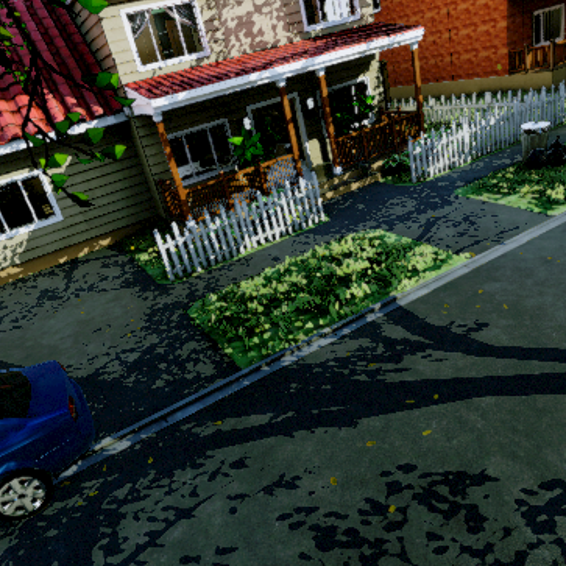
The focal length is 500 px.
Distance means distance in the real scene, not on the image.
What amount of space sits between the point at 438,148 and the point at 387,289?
6726mm

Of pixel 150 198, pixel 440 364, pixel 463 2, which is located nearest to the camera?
pixel 440 364

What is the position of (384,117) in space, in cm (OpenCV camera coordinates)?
(329, -535, 1648)

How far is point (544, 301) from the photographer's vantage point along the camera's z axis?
23.4ft

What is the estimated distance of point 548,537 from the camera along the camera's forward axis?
401cm

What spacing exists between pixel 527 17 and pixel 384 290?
61.1 ft

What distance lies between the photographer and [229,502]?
16.6ft

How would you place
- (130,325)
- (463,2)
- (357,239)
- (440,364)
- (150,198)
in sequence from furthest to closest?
(463,2) → (150,198) → (357,239) → (130,325) → (440,364)

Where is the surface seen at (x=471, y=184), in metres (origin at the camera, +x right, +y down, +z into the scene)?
(4.55, -2.35, 12.20)

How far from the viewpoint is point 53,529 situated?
5.25 meters

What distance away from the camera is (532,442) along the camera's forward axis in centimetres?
491

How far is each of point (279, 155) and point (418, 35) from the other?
654 centimetres

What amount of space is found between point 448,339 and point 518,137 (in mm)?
10466

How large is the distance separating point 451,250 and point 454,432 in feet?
15.8

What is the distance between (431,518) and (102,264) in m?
10.5

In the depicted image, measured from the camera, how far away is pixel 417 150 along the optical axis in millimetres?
13089

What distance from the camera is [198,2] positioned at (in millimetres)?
12959

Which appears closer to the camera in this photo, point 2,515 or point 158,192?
point 2,515

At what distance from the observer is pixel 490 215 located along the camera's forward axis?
33.9ft

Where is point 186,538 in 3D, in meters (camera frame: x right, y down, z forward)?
(-0.94, 2.50, 4.76)

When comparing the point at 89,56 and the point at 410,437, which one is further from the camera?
the point at 89,56

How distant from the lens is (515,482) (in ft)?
14.9

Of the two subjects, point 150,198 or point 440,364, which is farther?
point 150,198
